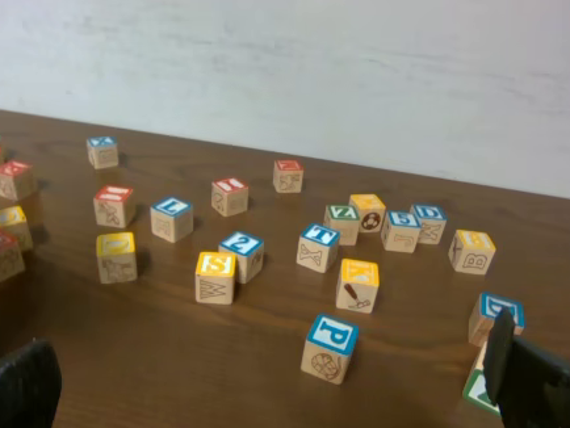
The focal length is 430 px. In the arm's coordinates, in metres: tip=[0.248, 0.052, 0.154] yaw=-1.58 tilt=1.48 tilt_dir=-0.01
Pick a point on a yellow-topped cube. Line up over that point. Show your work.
Yellow-topped cube: at (114, 244)
Going straight down, the gripper lands: below the picture
Gap right in the picture ≈ -0.125 m
Gap up in the picture ≈ 0.233 m
Picture right, in the arm's axes = (cos(yaw), sin(yaw)) = (cos(-1.58), sin(-1.58)) = (-0.009, -1.000)
Picture up, in the arm's axes = (-sin(yaw), cos(yaw)) = (1.000, -0.009)
Move = gap right × picture right + gap up × picture up = -0.125 × (-0.009, -1.000) + 0.233 × (1.000, -0.009) = (0.234, 0.123) m
Goal = tip + move = (0.248, 0.052) + (0.234, 0.123) = (0.482, 0.175) m
Distance to move = √(0.234² + 0.123²) = 0.264 m
Lined up already (within 0.02 m)? 0.264 ≥ 0.02, so no
